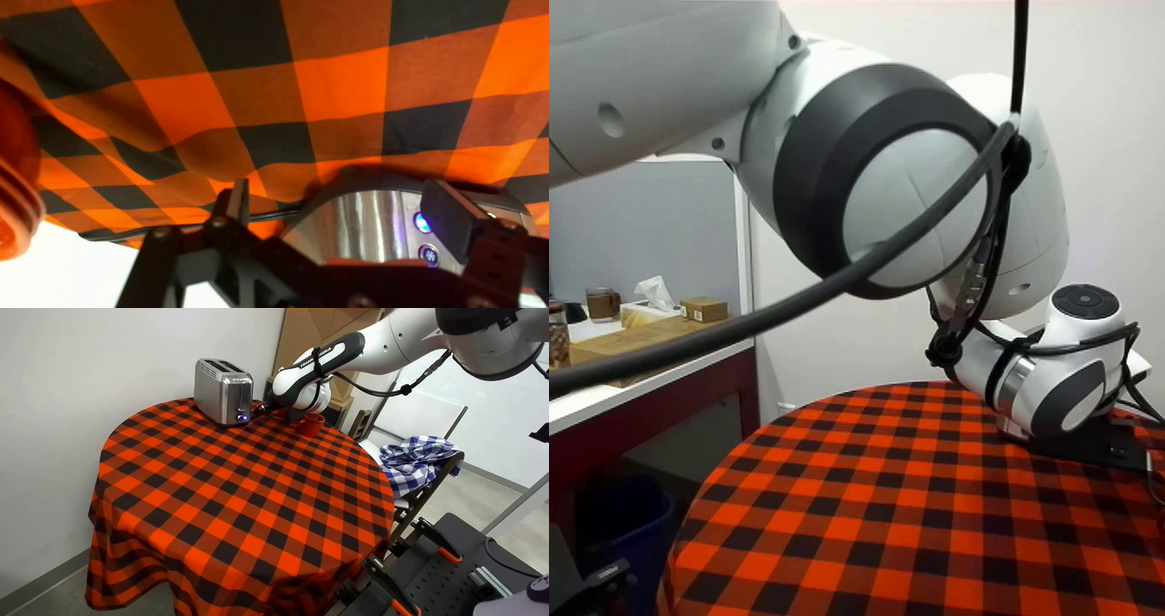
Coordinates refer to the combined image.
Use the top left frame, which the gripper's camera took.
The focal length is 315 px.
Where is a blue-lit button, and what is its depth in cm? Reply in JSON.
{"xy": [423, 223], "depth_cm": 17.1}
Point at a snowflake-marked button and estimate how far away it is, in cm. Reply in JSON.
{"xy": [429, 256], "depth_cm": 16.4}
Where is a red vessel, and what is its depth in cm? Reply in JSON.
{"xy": [17, 188], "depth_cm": 13.3}
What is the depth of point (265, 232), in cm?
28.1
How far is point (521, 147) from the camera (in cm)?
17.2
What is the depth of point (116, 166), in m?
0.220
